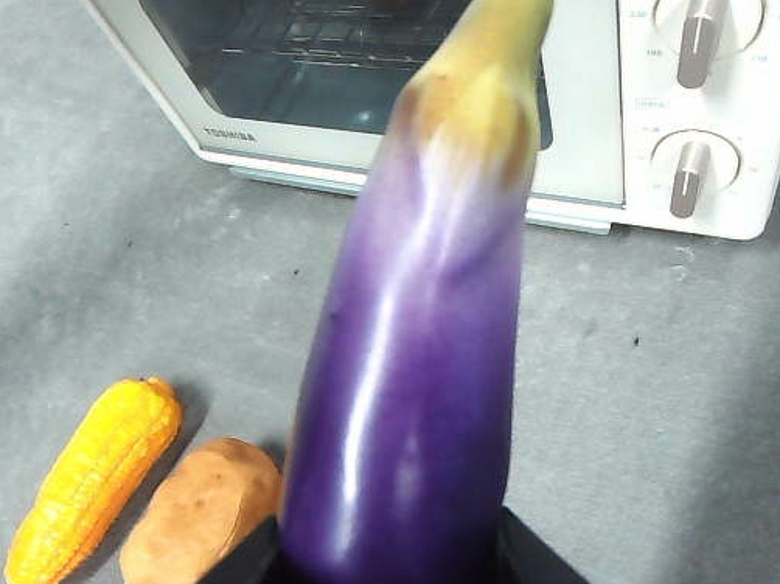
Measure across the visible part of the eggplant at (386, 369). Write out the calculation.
Real size ≈ 3.1 cm
Endpoints: (307, 365), (513, 376)
Apparent size = √((513 - 307)² + (376 - 365)²) = 206 px
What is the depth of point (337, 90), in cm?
38.1
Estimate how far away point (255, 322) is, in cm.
44.6
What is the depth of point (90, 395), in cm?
45.8
